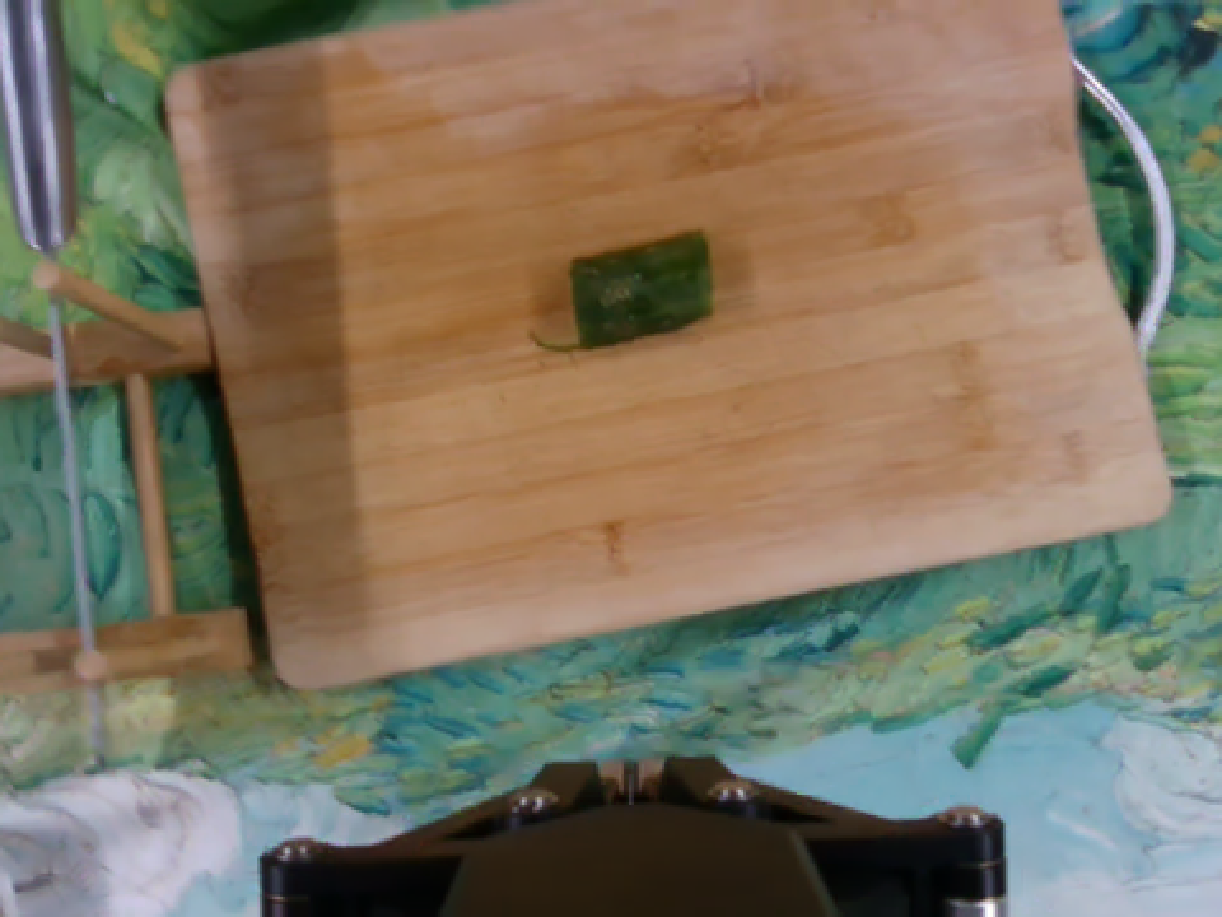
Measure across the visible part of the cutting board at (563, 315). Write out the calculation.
Physical span ≈ 33.1 cm
Endpoints: (222, 383), (1091, 212)
Apparent span = √((1091 - 222)² + (383 - 212)²) = 886 px
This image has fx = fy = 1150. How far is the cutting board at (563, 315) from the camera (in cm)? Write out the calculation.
Depth = focal length × physical span / apparent span = 1150 × 33.1 / 886 = 43.0 cm
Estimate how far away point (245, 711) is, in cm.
43.8
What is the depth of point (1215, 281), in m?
0.444
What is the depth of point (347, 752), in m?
0.437
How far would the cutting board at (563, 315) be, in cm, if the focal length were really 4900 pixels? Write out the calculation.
Depth = focal length × physical span / apparent span = 4900 × 33.1 / 886 = 183.1 cm
